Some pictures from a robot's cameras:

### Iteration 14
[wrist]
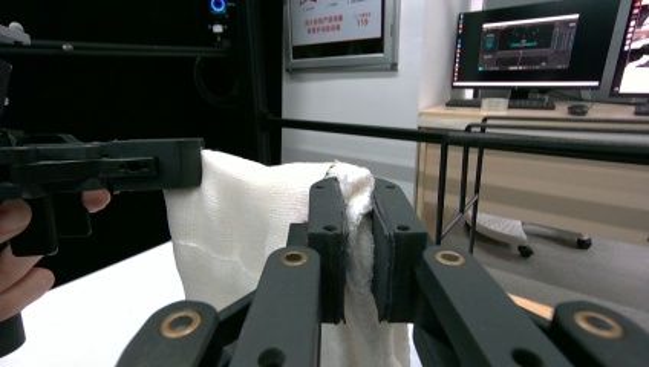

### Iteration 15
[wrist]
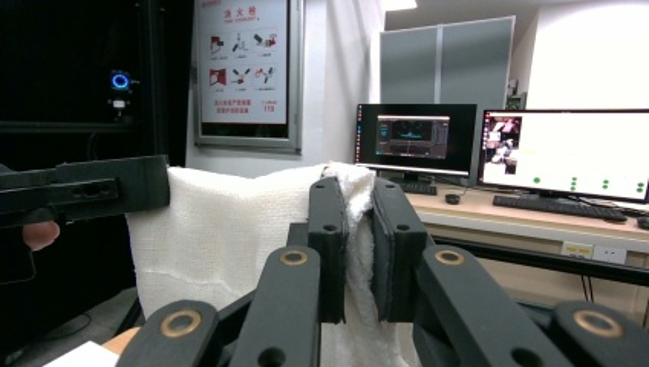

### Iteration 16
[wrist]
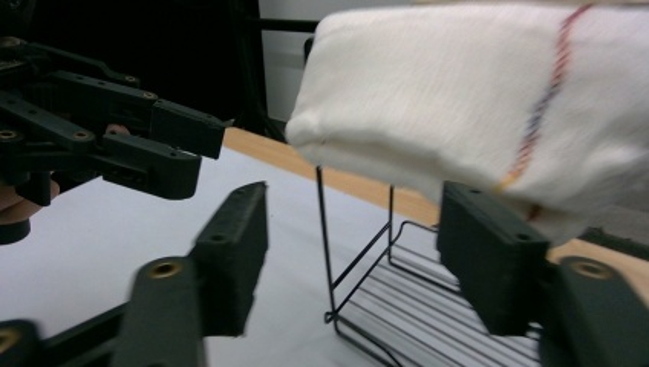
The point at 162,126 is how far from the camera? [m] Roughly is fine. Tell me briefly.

Around 0.2 m.

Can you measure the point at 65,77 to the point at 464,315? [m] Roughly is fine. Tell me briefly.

Around 0.4 m, point to point.

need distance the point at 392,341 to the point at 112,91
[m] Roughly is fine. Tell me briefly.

Roughly 0.3 m.

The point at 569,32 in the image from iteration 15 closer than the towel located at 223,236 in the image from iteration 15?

no

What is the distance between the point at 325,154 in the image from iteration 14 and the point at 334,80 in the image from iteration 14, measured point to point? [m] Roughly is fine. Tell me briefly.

They're about 0.4 m apart.

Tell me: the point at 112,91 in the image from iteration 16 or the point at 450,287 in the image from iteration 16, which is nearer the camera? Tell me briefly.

Going with the point at 112,91 in the image from iteration 16.

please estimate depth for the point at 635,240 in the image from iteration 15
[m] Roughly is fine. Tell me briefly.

1.1 m from the camera.

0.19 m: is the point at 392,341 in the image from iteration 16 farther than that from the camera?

yes

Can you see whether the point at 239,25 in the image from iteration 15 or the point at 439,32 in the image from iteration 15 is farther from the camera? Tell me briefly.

The point at 439,32 in the image from iteration 15.

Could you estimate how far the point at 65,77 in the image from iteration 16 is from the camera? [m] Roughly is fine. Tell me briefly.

It's about 0.2 m away.

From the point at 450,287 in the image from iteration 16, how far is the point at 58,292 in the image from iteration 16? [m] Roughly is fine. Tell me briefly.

I get 0.4 m.

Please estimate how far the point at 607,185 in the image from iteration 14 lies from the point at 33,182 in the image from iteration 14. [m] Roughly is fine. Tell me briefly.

About 1.5 m.

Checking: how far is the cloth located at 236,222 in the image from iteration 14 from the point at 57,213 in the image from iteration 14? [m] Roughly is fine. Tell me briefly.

Straight line: 0.1 m.

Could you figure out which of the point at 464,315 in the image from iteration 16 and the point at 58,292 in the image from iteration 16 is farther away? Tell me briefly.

My answer is the point at 58,292 in the image from iteration 16.

